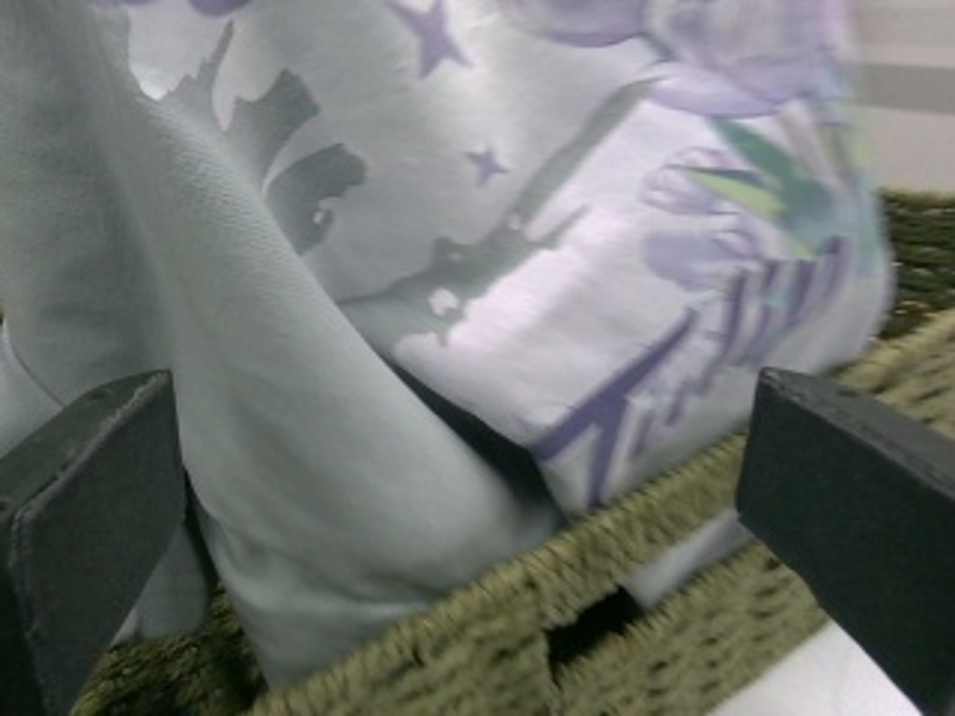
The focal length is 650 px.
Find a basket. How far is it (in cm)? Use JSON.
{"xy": [473, 657], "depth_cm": 12.9}
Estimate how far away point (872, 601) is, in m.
0.072
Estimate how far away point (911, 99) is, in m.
1.173
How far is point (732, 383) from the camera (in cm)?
13.7
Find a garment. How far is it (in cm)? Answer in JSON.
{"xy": [464, 231], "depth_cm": 11.3}
